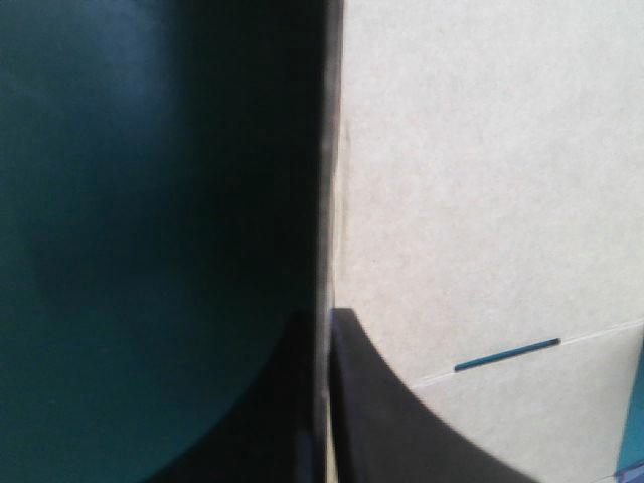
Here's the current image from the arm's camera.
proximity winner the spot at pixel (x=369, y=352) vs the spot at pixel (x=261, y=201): The spot at pixel (x=369, y=352)
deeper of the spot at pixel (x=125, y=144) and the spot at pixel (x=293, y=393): The spot at pixel (x=125, y=144)
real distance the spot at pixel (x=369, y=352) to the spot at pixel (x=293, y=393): 19 mm
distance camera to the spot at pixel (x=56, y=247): 134 mm
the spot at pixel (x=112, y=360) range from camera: 150 mm
